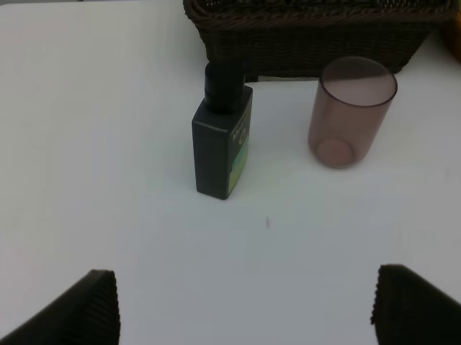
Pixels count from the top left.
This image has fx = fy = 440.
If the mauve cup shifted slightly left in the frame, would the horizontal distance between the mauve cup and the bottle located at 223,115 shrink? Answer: yes
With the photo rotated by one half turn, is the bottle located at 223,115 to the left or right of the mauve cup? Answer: right
